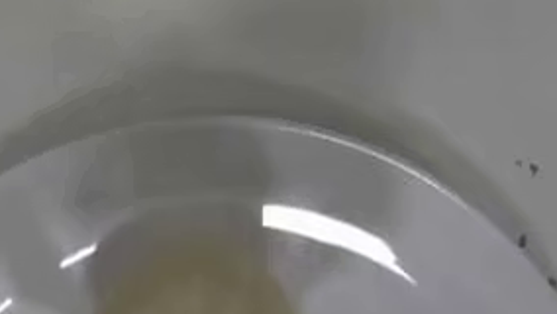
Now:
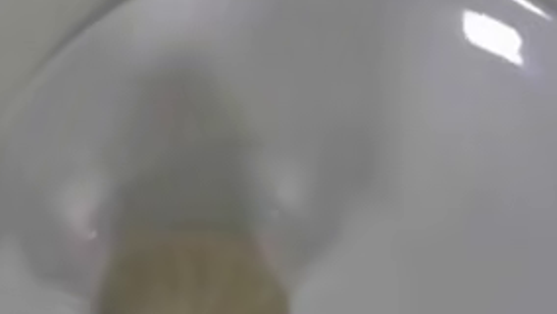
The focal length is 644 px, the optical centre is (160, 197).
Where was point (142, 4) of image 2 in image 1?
out of view
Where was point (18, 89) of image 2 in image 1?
out of view
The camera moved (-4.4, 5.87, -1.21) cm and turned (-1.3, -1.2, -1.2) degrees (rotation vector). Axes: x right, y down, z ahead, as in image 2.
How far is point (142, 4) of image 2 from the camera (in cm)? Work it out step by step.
Match in image 1: out of view, so can't triangulate
Depth ≈ 23.1 cm
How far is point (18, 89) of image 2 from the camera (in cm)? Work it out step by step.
Match in image 1: out of view, so can't triangulate
Depth ≈ 25.5 cm
